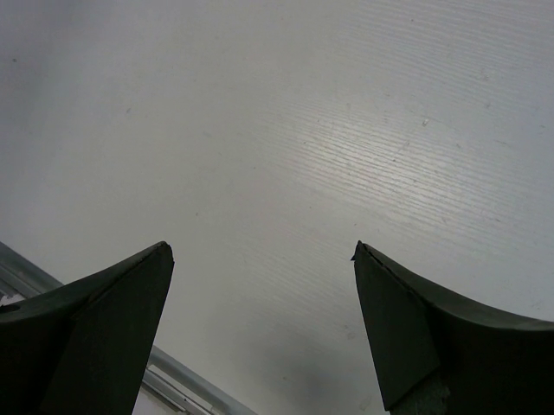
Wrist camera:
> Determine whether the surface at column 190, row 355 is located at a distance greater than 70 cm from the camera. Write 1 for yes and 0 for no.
0
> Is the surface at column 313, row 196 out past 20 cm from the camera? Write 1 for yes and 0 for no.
1
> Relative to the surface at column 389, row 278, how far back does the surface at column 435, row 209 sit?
16.2 cm.
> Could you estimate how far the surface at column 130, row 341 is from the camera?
10.6 cm.
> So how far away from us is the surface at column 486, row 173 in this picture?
25.8 cm.
